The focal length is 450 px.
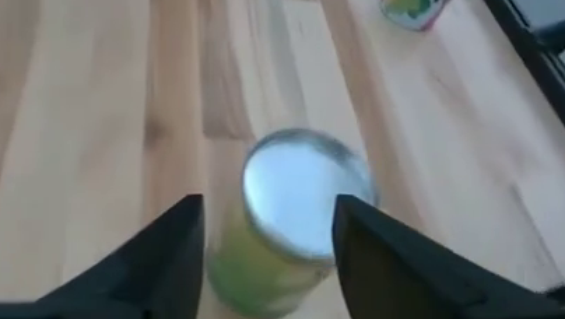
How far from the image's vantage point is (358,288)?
9.3cm

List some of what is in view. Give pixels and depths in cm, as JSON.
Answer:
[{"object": "can", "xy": [291, 227], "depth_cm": 20.8}]

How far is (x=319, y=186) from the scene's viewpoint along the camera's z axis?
0.23 metres

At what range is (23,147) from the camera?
284 mm

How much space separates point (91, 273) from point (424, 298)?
0.160ft

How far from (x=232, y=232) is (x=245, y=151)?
113 millimetres

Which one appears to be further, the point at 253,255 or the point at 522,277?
the point at 522,277

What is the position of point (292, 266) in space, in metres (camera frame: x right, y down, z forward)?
(0.004, 0.049, 0.212)

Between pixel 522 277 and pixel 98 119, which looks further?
pixel 522 277

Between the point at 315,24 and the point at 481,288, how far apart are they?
1.361 feet

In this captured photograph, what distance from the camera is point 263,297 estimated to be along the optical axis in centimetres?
24.8

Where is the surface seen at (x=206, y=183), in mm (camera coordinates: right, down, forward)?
(-54, 17, 313)

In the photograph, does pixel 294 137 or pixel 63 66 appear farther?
pixel 63 66

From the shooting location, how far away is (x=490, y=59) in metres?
0.51

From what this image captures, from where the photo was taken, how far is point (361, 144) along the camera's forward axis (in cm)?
37.9

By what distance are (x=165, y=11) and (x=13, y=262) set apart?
0.832 feet

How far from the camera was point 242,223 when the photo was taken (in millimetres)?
220

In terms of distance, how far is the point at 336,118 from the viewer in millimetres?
387
